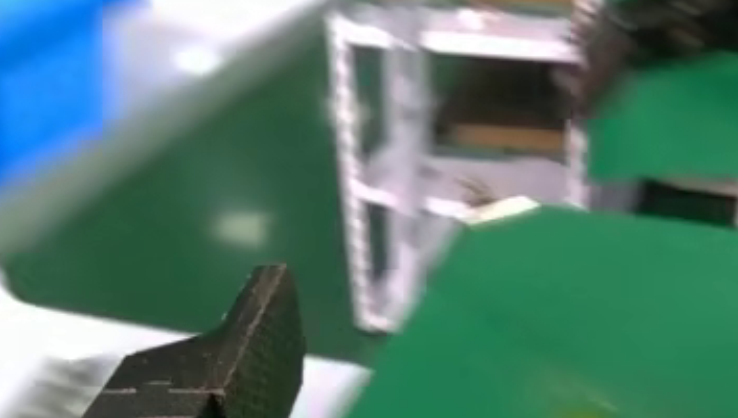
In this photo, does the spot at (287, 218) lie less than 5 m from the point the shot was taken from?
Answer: yes
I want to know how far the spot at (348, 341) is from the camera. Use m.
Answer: I'd say 1.823 m.
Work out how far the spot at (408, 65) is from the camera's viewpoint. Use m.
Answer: I'd estimate 0.654 m.
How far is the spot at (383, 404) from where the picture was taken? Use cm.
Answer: Maybe 60.7 cm.
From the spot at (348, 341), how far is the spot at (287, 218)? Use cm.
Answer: About 50.1 cm.
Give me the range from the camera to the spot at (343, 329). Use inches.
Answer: I'd estimate 73.2 in.
